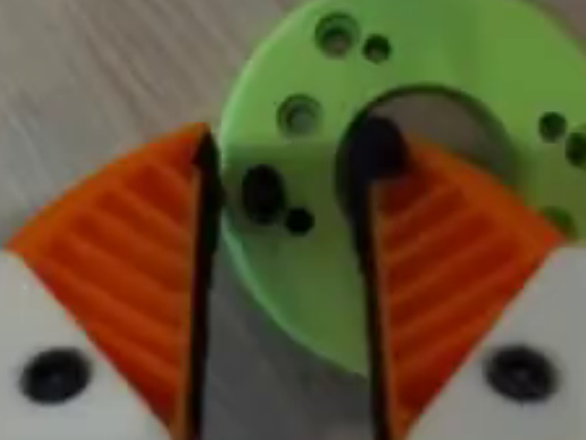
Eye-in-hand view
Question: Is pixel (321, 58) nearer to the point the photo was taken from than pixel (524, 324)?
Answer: no

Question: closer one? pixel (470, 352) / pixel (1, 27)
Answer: Pixel (470, 352), it seems.

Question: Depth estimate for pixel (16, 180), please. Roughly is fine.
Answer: The camera is 22 centimetres from pixel (16, 180).

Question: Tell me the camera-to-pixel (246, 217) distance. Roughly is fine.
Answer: 19 centimetres from the camera.

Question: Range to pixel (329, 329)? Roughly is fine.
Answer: Roughly 20 centimetres.

